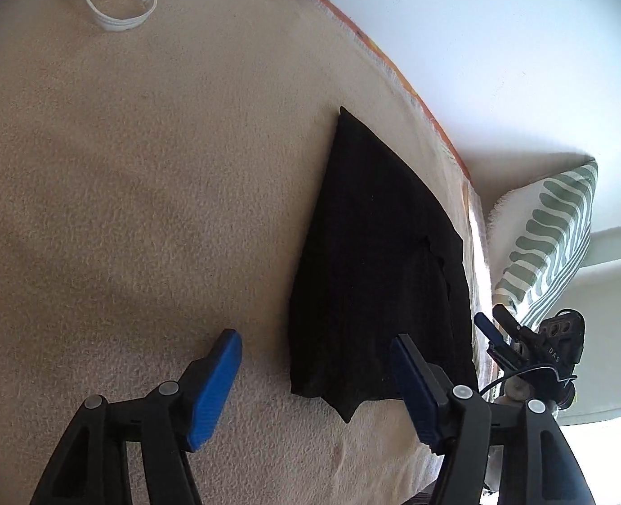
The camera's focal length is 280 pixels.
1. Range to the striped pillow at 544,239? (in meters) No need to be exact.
Looks like 0.50 m.
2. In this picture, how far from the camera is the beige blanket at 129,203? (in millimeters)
94 mm, roughly.
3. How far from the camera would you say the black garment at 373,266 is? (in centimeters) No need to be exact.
Looks like 18 cm.
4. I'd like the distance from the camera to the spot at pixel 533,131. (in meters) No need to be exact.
The spot at pixel 533,131 sits about 0.44 m away.
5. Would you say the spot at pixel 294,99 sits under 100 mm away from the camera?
no
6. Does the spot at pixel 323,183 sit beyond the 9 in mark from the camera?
no
